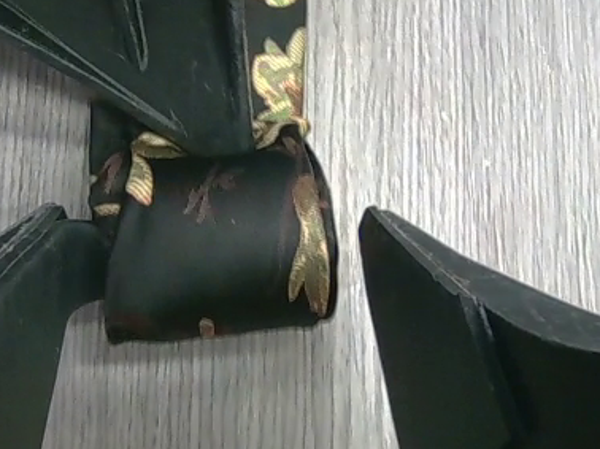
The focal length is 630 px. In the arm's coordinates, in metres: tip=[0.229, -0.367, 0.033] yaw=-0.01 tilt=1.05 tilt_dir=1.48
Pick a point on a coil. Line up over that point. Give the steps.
Coil: pixel (208, 248)
Where the gripper would land: (219, 224)
Offset right in the image ≈ -0.004 m
Offset up in the image ≈ -0.006 m
Image right, in the arm's axes = (cos(yaw), sin(yaw)) = (cos(-0.01), sin(-0.01)) = (1.000, -0.010)
Image up, in the arm's axes = (-sin(yaw), cos(yaw)) = (0.010, 1.000)
Move = offset right · image right + offset up · image up = -0.004 · (1.000, -0.010) + (-0.006) · (0.010, 1.000) = (-0.004, -0.006) m
Goal = tip + move = (0.229, -0.367) + (-0.004, -0.006) = (0.225, -0.373) m
Length of the move = √((-0.004)² + (-0.006)²) = 0.007 m
Lined up before moving (within 0.02 m)? 0.007 < 0.02, so yes
